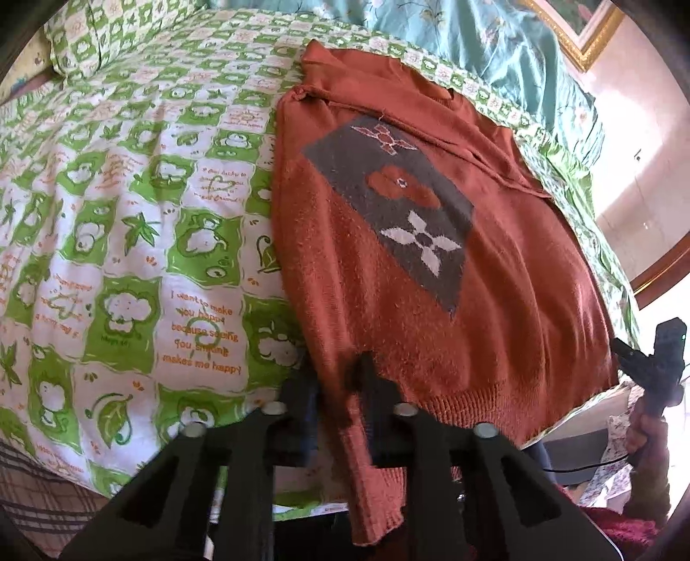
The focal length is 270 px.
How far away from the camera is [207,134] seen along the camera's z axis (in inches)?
6.26

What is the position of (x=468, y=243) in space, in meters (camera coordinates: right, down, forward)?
(0.101, -0.037, 0.193)

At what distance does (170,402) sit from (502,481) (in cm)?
11.6

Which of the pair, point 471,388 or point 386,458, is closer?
point 386,458

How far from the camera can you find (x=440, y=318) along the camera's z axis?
0.14 metres

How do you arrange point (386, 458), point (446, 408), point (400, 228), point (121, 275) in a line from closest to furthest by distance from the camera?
point (386, 458) → point (121, 275) → point (446, 408) → point (400, 228)

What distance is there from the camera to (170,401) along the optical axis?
0.276ft

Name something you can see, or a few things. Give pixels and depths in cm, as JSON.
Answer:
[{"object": "rust sweater", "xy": [431, 267], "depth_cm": 16.5}, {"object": "bed", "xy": [129, 258], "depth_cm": 10.0}]

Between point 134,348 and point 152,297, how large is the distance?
0.03m

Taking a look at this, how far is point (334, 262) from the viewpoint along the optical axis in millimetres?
137

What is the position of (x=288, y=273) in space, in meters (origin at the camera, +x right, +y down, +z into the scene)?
(-0.025, -0.008, 0.126)

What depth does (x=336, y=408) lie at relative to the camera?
0.335 feet

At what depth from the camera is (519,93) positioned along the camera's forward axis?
45.5 cm

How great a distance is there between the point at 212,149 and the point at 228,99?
9.2cm

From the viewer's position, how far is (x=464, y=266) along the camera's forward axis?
177 millimetres

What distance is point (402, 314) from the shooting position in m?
0.14

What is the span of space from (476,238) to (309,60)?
0.31 m

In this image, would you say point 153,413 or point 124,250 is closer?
point 153,413
